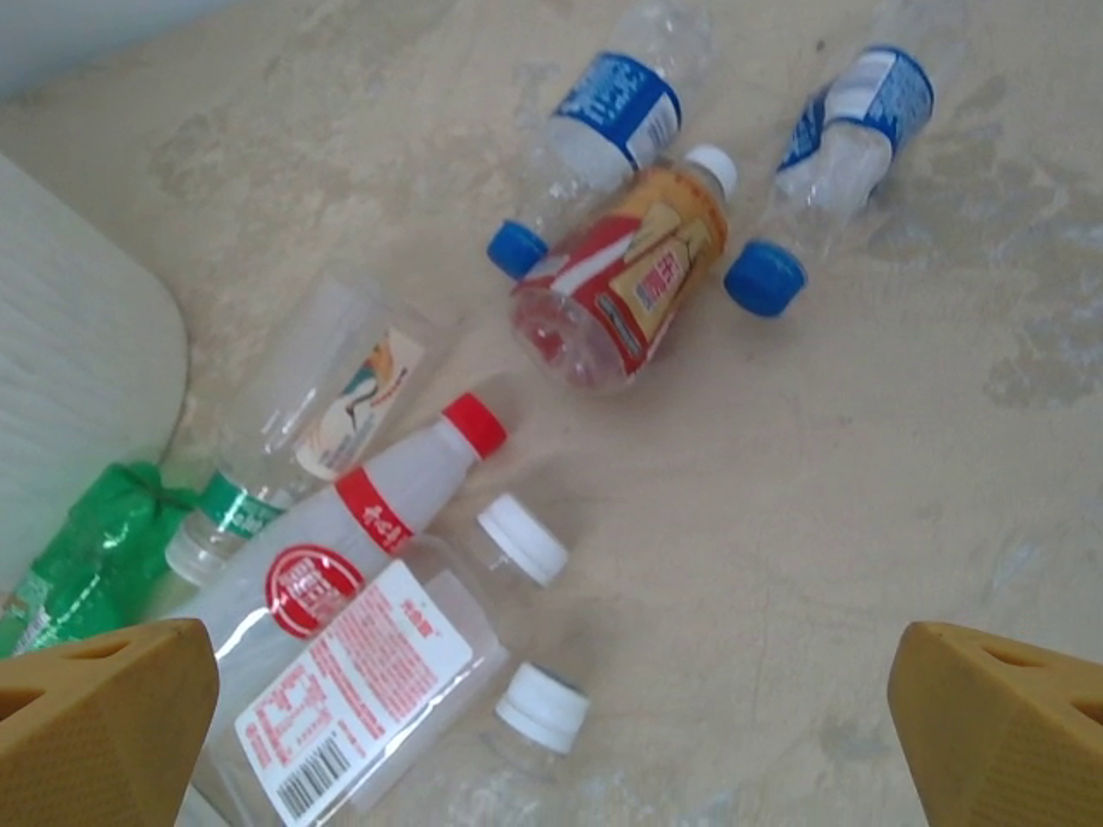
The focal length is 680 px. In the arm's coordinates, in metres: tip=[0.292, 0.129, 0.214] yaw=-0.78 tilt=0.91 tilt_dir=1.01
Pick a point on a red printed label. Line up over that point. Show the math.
Red printed label: pixel (388, 655)
Spot straight below the gripper: (688, 689)
Offset right in the picture: about -0.108 m
Offset up in the picture: about 0.011 m
Picture right, in the arm's axes = (cos(yaw), sin(yaw)) = (cos(-0.78), sin(-0.78)) = (0.711, -0.703)
Picture up, in the arm's axes = (-sin(yaw), cos(yaw)) = (0.703, 0.711)
Move = offset right * picture right + offset up * picture up = -0.108 * (0.711, -0.703) + 0.011 * (0.703, 0.711) = (-0.069, 0.084) m
New position = tip + move = (0.292, 0.129) + (-0.069, 0.084) = (0.223, 0.213) m
Distance to move = sqrt((-0.069)^2 + 0.084^2) = 0.109 m
Lined up before the move (within 0.02 m)? 0.109 >= 0.02, so no
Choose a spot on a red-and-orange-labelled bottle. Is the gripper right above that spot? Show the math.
Red-and-orange-labelled bottle: pixel (629, 285)
Spot straight below the gripper: (688, 689)
Offset right in the picture: about -0.006 m
Offset up in the picture: about 0.150 m
Picture right, in the arm's axes = (cos(yaw), sin(yaw)) = (cos(-0.78), sin(-0.78)) = (0.711, -0.703)
Picture up, in the arm's axes = (-sin(yaw), cos(yaw)) = (0.703, 0.711)
Move = offset right * picture right + offset up * picture up = -0.006 * (0.711, -0.703) + 0.150 * (0.703, 0.711) = (0.101, 0.111) m
New position = tip + move = (0.292, 0.129) + (0.101, 0.111) = (0.393, 0.240) m
Distance to move = sqrt(0.101^2 + 0.111^2) = 0.150 m
Lined up (within 0.02 m)? 0.150 >= 0.02, so no
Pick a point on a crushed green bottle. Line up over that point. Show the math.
Crushed green bottle: pixel (78, 552)
Spot straight below the gripper: (688, 689)
Offset right in the picture: about -0.278 m
Offset up in the picture: about 0.059 m
Picture right, in the arm's axes = (cos(yaw), sin(yaw)) = (cos(-0.78), sin(-0.78)) = (0.711, -0.703)
Picture up, in the arm's axes = (-sin(yaw), cos(yaw)) = (0.703, 0.711)
Move = offset right * picture right + offset up * picture up = -0.278 * (0.711, -0.703) + 0.059 * (0.703, 0.711) = (-0.156, 0.237) m
New position = tip + move = (0.292, 0.129) + (-0.156, 0.237) = (0.136, 0.366) m
Distance to move = sqrt((-0.156)^2 + 0.237^2) = 0.284 m
Lined up before the move (within 0.02 m)? 0.284 >= 0.02, so no
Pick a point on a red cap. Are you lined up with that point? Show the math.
Red cap: pixel (474, 426)
Spot straight below the gripper: (688, 689)
Offset right in the picture: about -0.084 m
Offset up in the picture: about 0.109 m
Picture right, in the arm's axes = (cos(yaw), sin(yaw)) = (cos(-0.78), sin(-0.78)) = (0.711, -0.703)
Picture up, in the arm's axes = (-sin(yaw), cos(yaw)) = (0.703, 0.711)
Move = offset right * picture right + offset up * picture up = -0.084 * (0.711, -0.703) + 0.109 * (0.703, 0.711) = (0.017, 0.137) m
New position = tip + move = (0.292, 0.129) + (0.017, 0.137) = (0.309, 0.266) m
Distance to move = sqrt(0.017^2 + 0.137^2) = 0.138 m
Lined up (within 0.02 m)? 0.138 >= 0.02, so no
